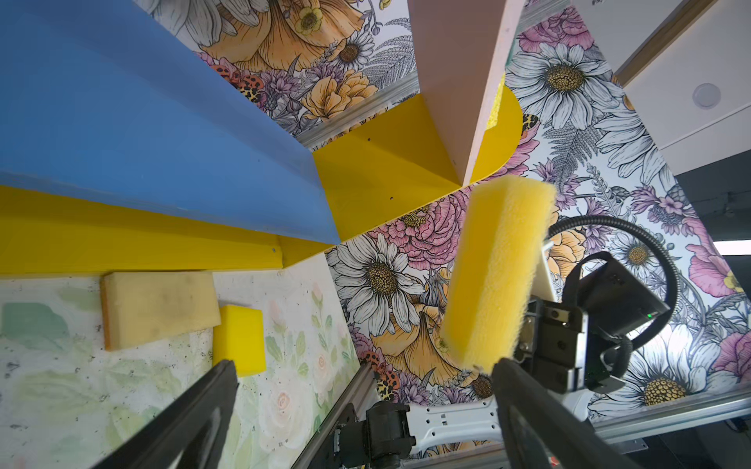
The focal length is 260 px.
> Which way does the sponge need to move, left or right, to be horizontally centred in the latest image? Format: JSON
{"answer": "left"}
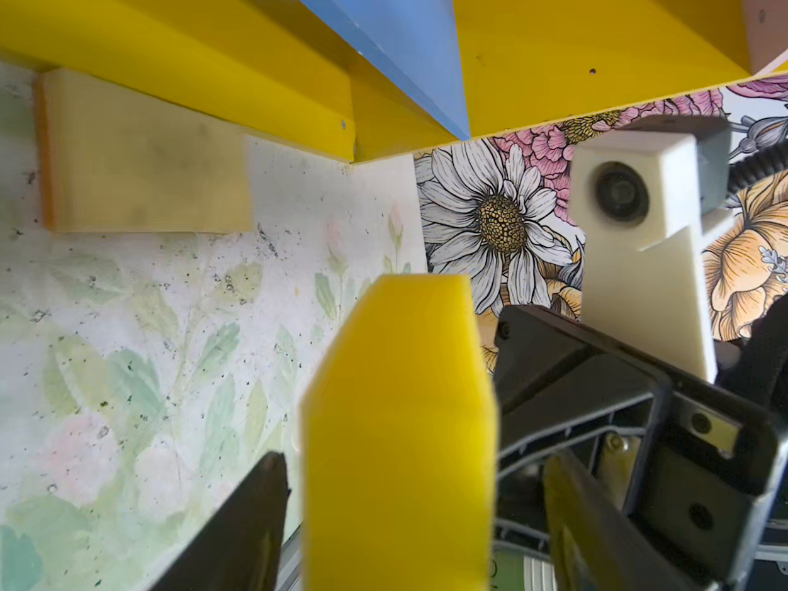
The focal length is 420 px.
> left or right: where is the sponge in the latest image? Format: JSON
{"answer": "left"}
